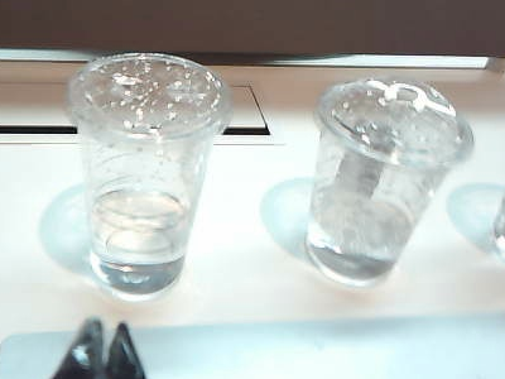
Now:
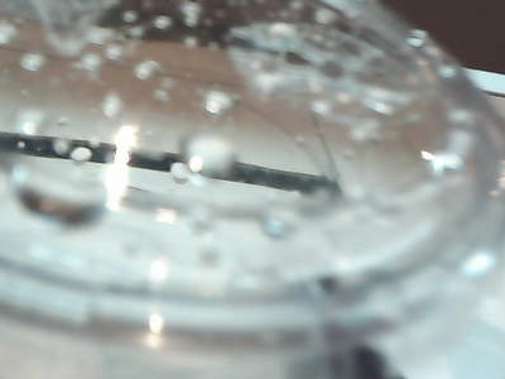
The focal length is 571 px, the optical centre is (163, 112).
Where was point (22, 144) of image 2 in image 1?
hidden
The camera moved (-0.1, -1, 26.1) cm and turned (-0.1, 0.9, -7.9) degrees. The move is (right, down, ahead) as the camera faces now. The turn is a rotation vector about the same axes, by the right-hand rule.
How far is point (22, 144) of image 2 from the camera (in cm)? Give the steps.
Same point in image 1: hidden, so can't triangulate
Depth by eye ~ 30.4 cm
